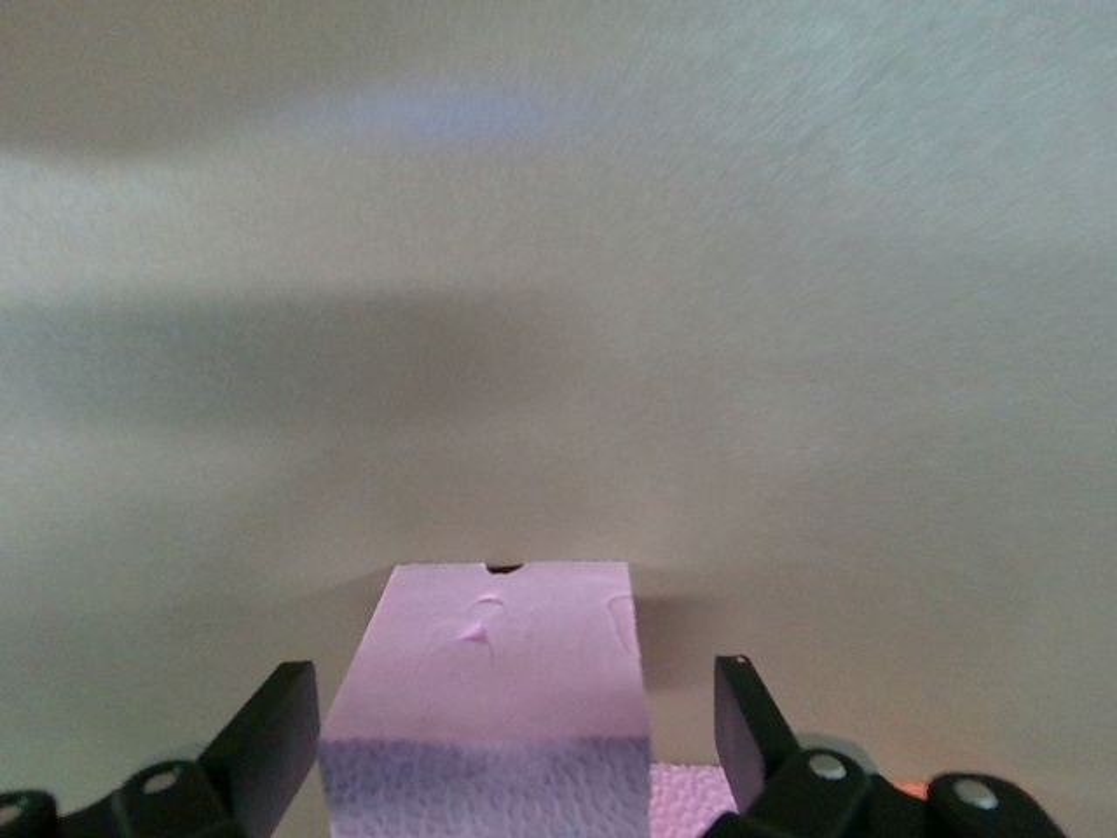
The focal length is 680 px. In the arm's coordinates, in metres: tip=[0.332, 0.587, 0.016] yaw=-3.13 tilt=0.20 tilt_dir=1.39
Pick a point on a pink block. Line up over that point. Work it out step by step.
Pink block: pixel (489, 673)
Spot straight below the gripper: (518, 667)
Offset right in the picture ≈ -0.003 m
Offset up in the picture ≈ 0.018 m
Picture right, in the arm's axes = (cos(yaw), sin(yaw)) = (cos(-3.13), sin(-3.13)) = (-1.000, -0.012)
Picture up, in the arm's axes = (-sin(yaw), cos(yaw)) = (0.012, -1.000)
Move = offset right × picture right + offset up × picture up = -0.003 × (-1.000, -0.012) + 0.018 × (0.012, -1.000) = (0.003, -0.018) m
Target = tip + move = (0.332, 0.587) + (0.003, -0.018) = (0.335, 0.569) m
Distance to move = √(0.003² + (-0.018)²) = 0.018 m
Lined up before moving (within 0.02 m)? 0.018 < 0.02, so yes
